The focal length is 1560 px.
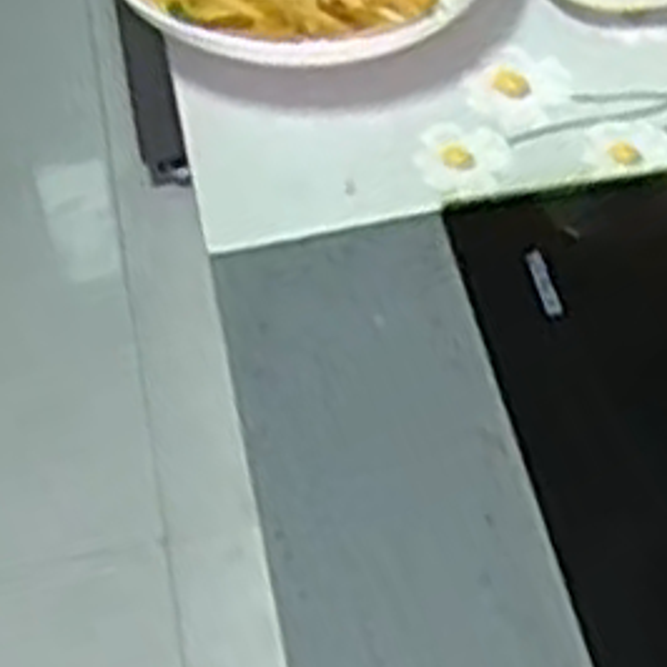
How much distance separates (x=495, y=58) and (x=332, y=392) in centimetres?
21.6

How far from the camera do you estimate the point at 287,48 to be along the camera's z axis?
75.3 cm

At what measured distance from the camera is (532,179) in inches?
28.24

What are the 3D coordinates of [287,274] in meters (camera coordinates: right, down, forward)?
(-0.020, -0.026, 0.690)

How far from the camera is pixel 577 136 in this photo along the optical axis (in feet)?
2.407

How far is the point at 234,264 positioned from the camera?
2.271 ft

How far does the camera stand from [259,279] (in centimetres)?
68.7

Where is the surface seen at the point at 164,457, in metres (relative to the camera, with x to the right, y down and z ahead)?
(-0.180, 0.134, 1.702)

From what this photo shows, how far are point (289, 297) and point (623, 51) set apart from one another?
0.734ft

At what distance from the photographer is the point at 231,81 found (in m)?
0.757

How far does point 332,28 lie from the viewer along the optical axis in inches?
29.83

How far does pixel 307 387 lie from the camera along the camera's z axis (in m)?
0.645

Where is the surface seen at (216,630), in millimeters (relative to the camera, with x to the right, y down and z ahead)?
(-107, 274, 1450)

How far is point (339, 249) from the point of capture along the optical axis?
0.707 meters
